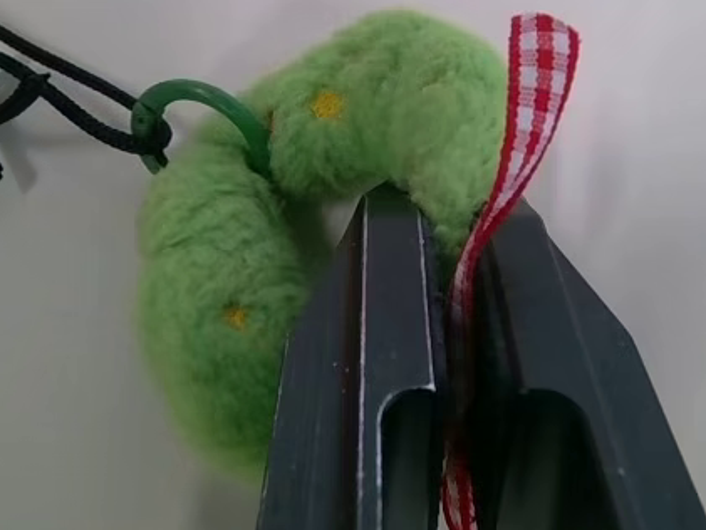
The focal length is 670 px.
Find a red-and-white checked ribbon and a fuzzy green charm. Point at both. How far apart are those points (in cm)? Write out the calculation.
Red-and-white checked ribbon: at (545, 44), depth ≈ 7.2 cm
Fuzzy green charm: at (396, 103), depth ≈ 9.0 cm
Offset in the image plane ≈ 1.6 cm
Depth offset = 9.0 − 7.2 = 1.8 cm
Distance = √(offset in the image plane² + depth offset²) = √(1.6² + 1.8²) = 2.4 cm
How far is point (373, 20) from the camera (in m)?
0.10
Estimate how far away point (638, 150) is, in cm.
11.7
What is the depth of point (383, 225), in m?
0.08
